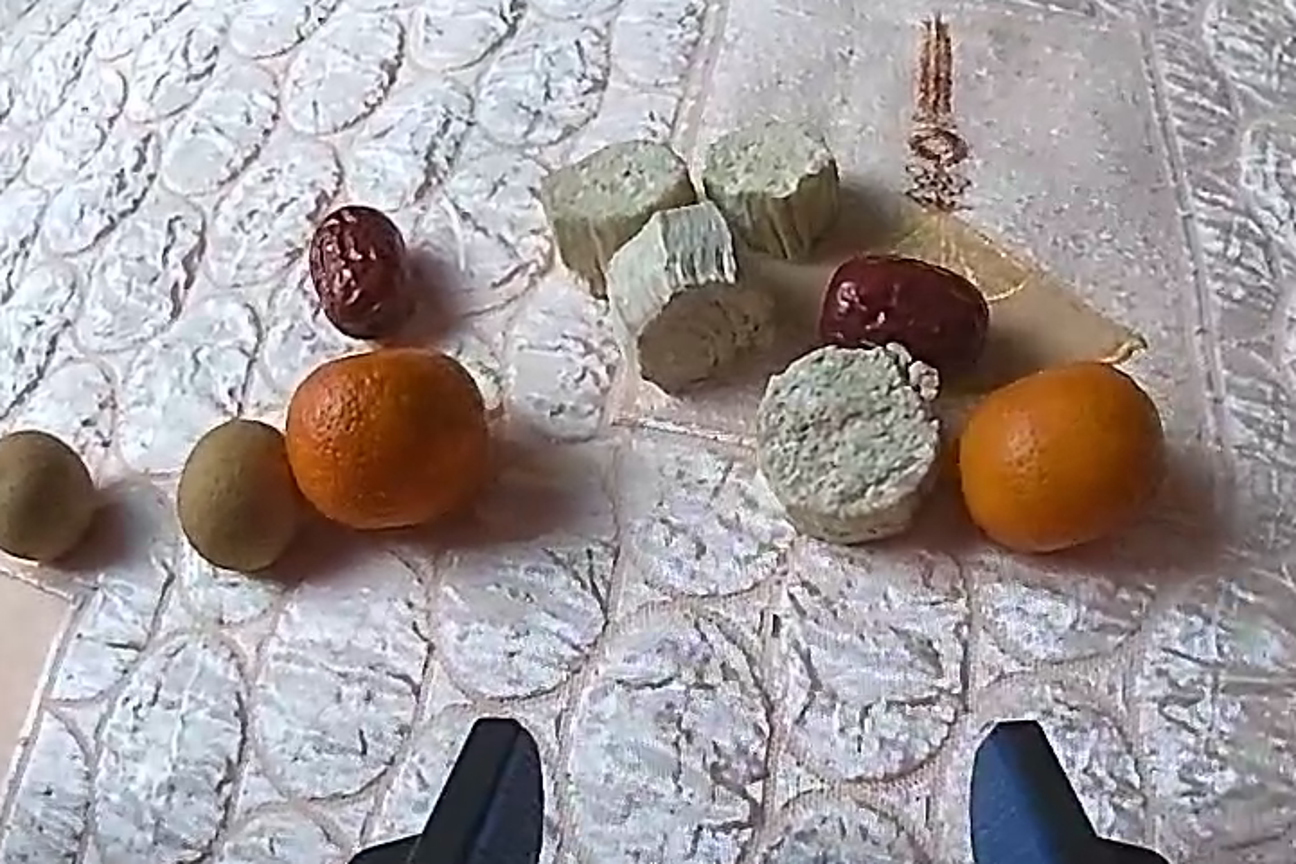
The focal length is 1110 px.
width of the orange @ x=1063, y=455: 1.2 in
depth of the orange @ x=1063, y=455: 5.9 in
